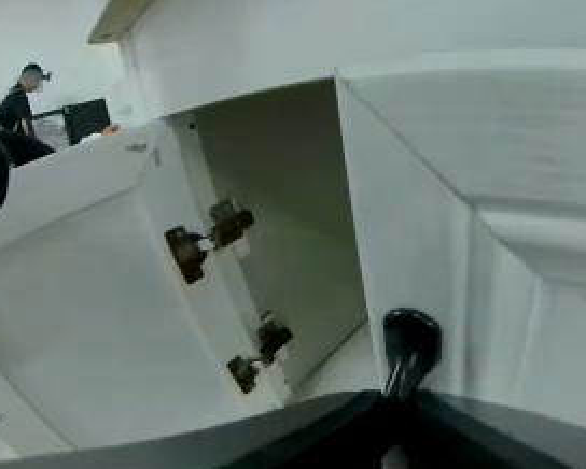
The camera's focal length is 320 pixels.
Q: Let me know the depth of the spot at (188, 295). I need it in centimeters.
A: The depth is 36.5 centimeters.
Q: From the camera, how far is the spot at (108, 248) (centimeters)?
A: 30.5 centimeters from the camera.
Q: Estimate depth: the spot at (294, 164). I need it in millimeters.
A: 461 millimeters or so.
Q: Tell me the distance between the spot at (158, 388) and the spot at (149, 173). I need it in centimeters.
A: I'd say 23.6 centimeters.
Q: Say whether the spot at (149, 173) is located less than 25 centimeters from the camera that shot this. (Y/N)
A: N.
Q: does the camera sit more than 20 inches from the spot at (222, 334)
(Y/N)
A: N.
